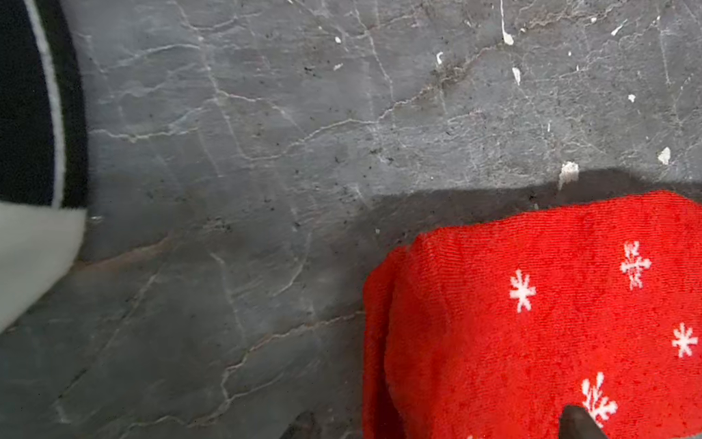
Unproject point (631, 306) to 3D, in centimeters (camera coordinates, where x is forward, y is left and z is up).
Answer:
(13.3, -8.9, -2.6)

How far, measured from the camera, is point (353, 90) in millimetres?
138

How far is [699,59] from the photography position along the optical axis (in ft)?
0.568

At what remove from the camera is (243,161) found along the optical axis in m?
0.131

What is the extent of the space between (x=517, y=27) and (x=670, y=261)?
93 millimetres

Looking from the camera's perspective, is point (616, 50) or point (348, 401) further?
point (616, 50)

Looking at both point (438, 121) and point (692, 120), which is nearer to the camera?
point (438, 121)

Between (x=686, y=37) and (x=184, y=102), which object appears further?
(x=686, y=37)

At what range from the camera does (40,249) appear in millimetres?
114

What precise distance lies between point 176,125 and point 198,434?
0.239 ft

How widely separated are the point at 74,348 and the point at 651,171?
0.193 m

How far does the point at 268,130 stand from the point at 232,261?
1.34 inches

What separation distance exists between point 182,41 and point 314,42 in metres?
0.034

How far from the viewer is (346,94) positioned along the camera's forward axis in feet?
0.450

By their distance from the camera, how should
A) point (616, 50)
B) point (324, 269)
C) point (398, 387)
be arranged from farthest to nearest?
point (616, 50) → point (324, 269) → point (398, 387)

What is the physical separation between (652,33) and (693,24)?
2.7cm

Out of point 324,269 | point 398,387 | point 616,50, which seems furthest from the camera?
point 616,50

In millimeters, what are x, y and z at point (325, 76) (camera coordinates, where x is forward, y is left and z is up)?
(136, 7, 40)

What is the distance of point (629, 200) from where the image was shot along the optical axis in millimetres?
138

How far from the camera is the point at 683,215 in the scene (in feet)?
0.468

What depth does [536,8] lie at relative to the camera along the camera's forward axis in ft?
0.503

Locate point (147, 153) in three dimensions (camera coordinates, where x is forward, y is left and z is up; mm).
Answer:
(126, 49, 16)

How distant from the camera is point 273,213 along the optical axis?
5.21 inches
